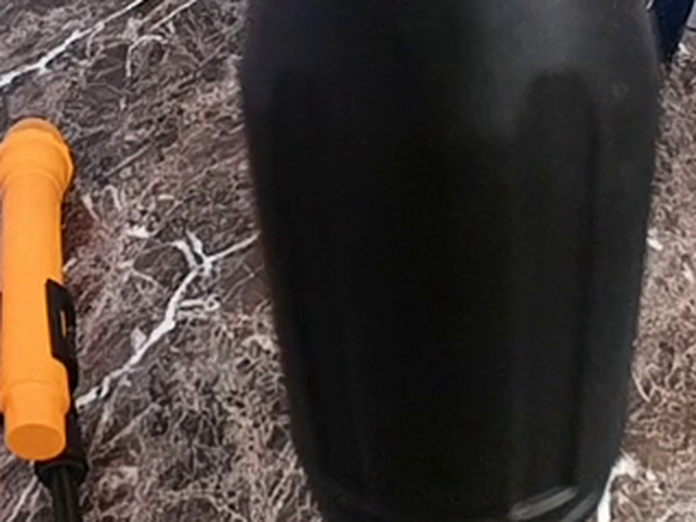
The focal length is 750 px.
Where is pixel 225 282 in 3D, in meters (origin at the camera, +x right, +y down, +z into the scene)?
(-0.066, 0.012, 0.401)

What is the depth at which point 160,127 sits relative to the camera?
0.485m

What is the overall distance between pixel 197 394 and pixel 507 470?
0.320 metres

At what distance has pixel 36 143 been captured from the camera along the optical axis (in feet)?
1.330

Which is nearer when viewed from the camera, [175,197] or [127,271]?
[127,271]

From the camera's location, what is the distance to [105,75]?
20.66 inches

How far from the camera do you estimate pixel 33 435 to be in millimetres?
274

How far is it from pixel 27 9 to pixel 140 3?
0.106 m

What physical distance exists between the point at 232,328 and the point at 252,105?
0.342 meters

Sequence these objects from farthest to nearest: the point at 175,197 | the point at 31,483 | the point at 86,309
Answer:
the point at 175,197 > the point at 86,309 > the point at 31,483

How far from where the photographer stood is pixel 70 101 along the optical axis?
0.505 m

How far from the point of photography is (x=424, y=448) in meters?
0.049

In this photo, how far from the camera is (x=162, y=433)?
0.340 meters

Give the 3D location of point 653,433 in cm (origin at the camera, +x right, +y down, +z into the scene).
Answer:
(14.5, 8.6, 33.6)

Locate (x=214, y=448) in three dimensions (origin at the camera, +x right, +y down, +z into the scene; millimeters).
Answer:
(-62, 86, 336)

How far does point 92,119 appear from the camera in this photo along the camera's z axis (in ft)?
1.616

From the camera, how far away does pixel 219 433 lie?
1.117 ft

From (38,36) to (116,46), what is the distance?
0.077m

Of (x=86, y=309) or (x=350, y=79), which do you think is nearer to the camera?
(x=350, y=79)

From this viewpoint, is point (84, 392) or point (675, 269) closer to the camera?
point (84, 392)

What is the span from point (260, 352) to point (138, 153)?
17.5 centimetres

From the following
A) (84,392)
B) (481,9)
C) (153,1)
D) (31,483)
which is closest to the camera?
(481,9)

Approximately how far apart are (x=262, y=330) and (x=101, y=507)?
121 millimetres
